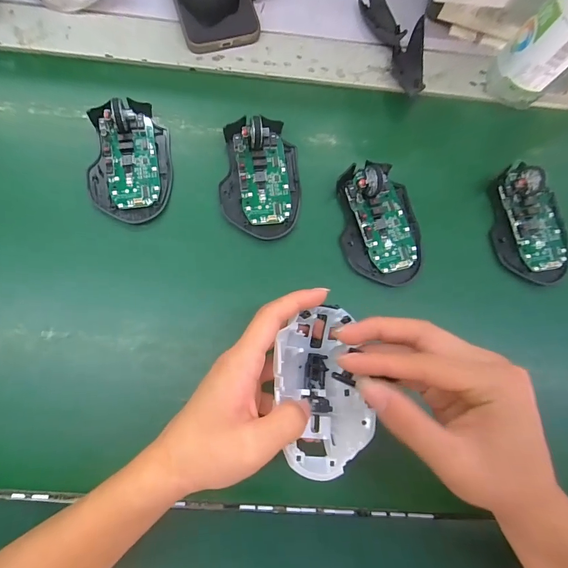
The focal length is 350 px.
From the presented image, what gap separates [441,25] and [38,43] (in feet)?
1.373

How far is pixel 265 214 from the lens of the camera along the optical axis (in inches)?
12.58

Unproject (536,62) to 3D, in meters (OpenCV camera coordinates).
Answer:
(0.224, -0.198, 0.352)

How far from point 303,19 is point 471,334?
0.636 m

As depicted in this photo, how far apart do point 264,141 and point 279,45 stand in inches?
4.70

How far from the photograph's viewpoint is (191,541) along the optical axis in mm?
307

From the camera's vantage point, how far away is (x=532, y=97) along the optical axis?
39.9 centimetres

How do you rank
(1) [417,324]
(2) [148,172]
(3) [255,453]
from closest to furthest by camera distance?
(3) [255,453]
(1) [417,324]
(2) [148,172]

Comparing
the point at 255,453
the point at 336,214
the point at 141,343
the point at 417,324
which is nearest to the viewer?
the point at 255,453

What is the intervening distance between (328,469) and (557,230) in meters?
0.321

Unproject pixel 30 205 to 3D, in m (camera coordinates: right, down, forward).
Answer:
(-0.247, -0.075, 0.316)

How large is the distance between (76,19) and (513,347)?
80.8cm

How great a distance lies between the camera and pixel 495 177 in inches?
14.60

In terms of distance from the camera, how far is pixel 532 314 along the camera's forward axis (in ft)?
2.144

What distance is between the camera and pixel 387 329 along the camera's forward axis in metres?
0.227

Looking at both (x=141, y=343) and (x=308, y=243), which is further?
(x=308, y=243)

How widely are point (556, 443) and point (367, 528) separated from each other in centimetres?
49.6

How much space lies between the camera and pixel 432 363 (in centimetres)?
21.3

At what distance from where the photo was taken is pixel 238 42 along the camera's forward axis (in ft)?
1.190

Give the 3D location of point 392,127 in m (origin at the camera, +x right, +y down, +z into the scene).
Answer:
(0.118, -0.174, 0.417)

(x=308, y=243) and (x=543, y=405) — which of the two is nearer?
(x=308, y=243)

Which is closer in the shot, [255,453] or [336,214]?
[255,453]

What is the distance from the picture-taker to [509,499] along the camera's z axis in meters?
0.197
